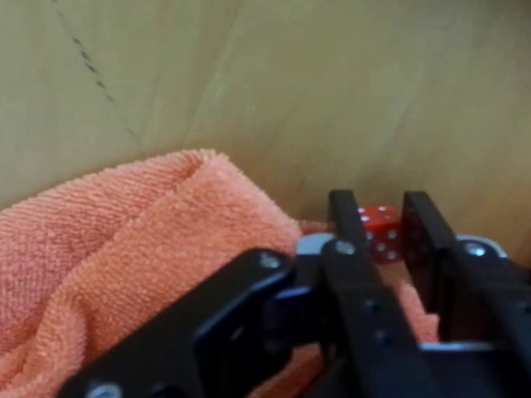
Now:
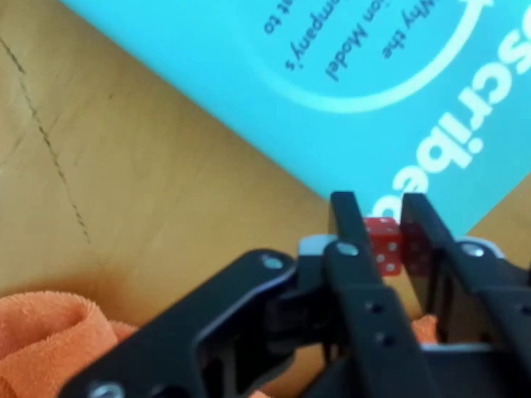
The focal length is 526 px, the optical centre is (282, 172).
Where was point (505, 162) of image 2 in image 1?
out of view
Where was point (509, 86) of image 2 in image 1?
out of view
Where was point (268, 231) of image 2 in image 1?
[395, 40]
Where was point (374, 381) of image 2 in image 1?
on the gripper
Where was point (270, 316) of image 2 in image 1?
on the gripper
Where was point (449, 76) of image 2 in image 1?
out of view
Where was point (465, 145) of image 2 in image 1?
out of view
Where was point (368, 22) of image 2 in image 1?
out of view
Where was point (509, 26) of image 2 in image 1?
out of view
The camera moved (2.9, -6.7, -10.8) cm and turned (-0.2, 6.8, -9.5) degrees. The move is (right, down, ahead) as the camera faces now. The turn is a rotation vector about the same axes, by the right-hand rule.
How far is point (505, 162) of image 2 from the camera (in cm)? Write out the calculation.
Same point in image 1: out of view, so can't triangulate
Estimated depth ≈ 24.6 cm
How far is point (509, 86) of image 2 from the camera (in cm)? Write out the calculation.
Same point in image 1: out of view, so can't triangulate
Estimated depth ≈ 23.6 cm
